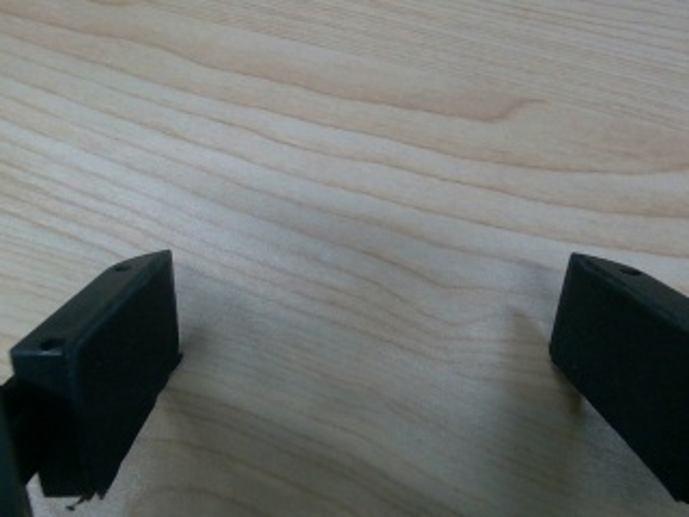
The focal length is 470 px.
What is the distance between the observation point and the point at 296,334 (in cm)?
10.3

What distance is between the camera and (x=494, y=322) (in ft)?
0.349

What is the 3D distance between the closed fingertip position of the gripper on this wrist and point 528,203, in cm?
5.0

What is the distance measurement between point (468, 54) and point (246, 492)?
0.135 meters

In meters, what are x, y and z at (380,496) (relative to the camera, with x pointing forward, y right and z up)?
(0.089, 0.007, -0.045)

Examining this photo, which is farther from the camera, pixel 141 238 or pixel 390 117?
pixel 390 117

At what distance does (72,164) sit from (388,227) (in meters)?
0.086

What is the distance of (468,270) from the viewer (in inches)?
4.42

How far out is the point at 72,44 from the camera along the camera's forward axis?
0.469 feet

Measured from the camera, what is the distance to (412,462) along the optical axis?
92 millimetres

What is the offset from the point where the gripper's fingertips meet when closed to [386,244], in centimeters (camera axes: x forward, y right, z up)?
(0.2, 0.8, 1.0)

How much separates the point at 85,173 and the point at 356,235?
0.074m

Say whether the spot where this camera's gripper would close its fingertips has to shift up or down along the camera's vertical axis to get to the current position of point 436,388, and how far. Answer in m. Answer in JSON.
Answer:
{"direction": "down", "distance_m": 0.021}

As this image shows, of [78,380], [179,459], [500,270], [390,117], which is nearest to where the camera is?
[78,380]

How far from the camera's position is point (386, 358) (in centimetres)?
10.2

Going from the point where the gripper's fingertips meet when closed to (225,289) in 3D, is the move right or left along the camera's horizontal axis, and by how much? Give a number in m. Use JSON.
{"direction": "left", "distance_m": 0.030}

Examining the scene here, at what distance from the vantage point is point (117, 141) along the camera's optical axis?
126mm

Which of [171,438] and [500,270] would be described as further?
[500,270]

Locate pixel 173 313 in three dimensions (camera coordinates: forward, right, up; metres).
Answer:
(0.086, -0.032, -0.010)

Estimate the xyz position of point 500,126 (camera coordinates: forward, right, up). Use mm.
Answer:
(133, 43, 37)

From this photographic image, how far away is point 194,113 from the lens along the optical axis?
0.132 meters

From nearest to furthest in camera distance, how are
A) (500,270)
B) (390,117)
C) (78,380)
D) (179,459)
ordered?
(78,380) < (179,459) < (500,270) < (390,117)

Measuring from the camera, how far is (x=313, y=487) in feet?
0.294

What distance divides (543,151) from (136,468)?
12.4 cm

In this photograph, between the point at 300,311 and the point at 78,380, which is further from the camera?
the point at 300,311

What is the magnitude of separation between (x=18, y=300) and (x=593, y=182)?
0.477 ft
